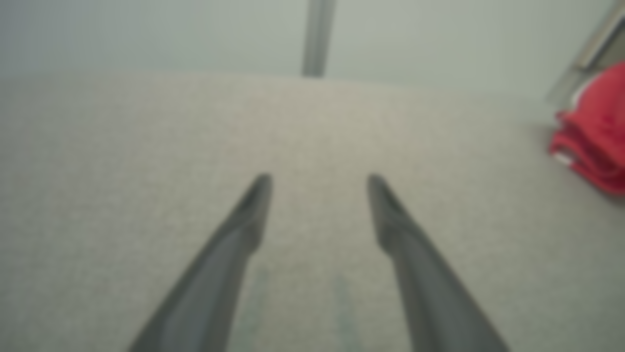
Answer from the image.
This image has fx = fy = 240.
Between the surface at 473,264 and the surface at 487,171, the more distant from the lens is the surface at 487,171.
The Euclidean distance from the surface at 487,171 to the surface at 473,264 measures 4.8 in.
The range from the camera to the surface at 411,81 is 30.9 in.
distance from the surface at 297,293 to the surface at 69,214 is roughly 6.3 in
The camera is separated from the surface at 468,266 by 6.4 in.
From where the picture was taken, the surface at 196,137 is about 8.7 in away.
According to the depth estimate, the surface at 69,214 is 5.9 in from the camera.
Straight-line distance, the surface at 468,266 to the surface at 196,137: 9.7 in.
